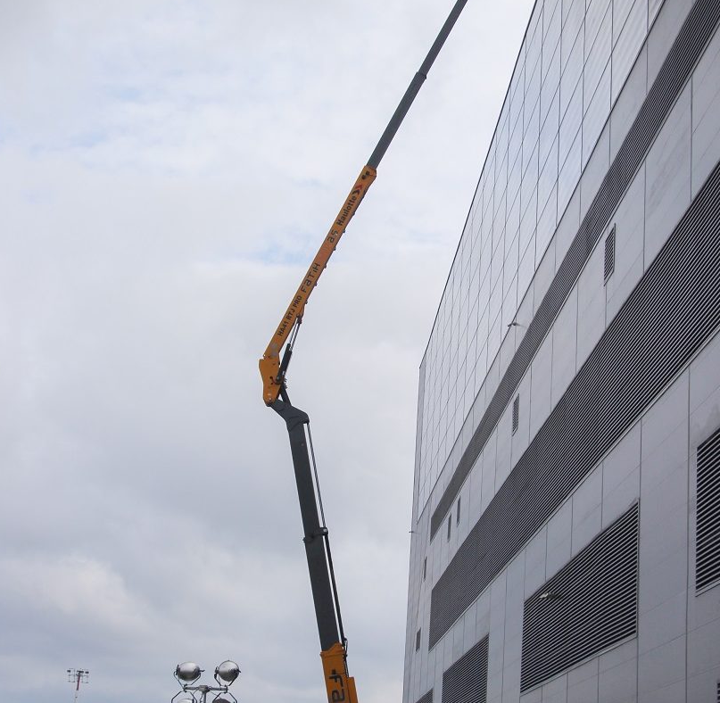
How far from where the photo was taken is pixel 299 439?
90.6 feet

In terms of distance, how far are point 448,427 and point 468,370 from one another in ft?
23.1

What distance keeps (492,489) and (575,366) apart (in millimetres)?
12672

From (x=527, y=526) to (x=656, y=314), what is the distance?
13176 millimetres

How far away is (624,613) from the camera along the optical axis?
943 inches

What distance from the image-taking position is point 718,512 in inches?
748

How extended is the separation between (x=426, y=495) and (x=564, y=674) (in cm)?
3667

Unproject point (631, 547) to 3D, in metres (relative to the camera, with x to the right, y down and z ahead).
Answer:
(5.96, 4.30, 23.91)

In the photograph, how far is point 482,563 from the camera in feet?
142

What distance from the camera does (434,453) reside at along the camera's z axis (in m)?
64.1

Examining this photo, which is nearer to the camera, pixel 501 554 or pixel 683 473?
pixel 683 473

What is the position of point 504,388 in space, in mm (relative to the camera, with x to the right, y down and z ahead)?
(5473, 1402, 41355)

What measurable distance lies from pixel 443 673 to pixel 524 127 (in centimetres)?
2564

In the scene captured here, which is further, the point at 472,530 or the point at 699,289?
the point at 472,530

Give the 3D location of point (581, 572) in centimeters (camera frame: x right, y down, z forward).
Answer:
(570, 569, 2805)

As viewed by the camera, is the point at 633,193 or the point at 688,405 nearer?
the point at 688,405

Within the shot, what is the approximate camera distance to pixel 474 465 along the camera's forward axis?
155 ft

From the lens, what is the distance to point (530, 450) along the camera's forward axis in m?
35.2

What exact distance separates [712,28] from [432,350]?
5171 centimetres

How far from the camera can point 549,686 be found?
30.2 metres

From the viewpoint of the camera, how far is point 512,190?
45336 millimetres

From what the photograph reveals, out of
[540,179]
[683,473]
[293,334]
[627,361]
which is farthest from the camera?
[540,179]

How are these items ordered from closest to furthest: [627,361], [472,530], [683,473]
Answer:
[683,473], [627,361], [472,530]
